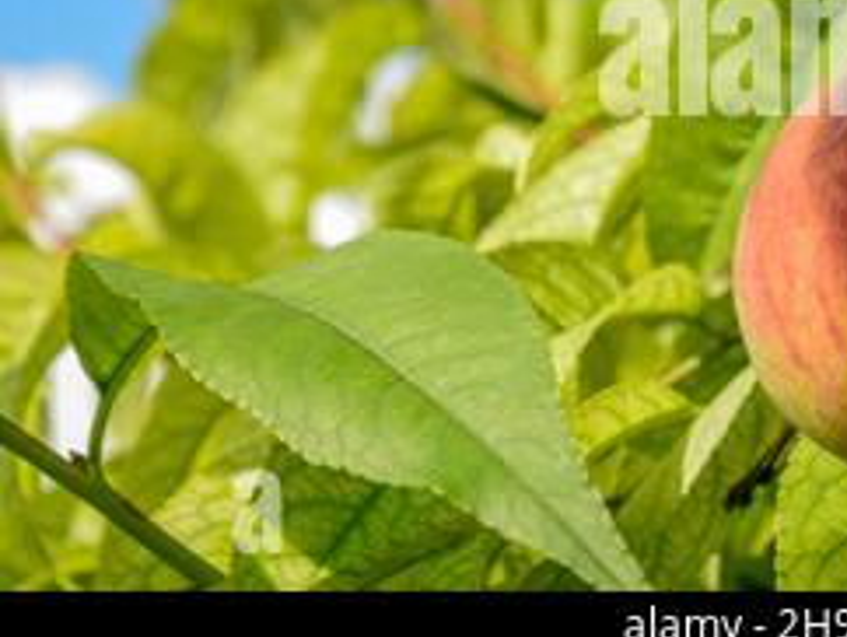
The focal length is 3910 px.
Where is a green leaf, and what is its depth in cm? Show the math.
Position in the image: (400, 383)
Opposite edges: (92, 264), (638, 572)
Apparent size = √((638 - 92)² + (572 - 264)²) = 627 px
Actual size ≈ 8.5 cm
Distance = focal length × actual size / apparent size = 3910 × 8.5 / 627 = 53.0 cm
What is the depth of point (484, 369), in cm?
52.9
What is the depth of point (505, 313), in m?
0.54
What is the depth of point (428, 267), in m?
0.56
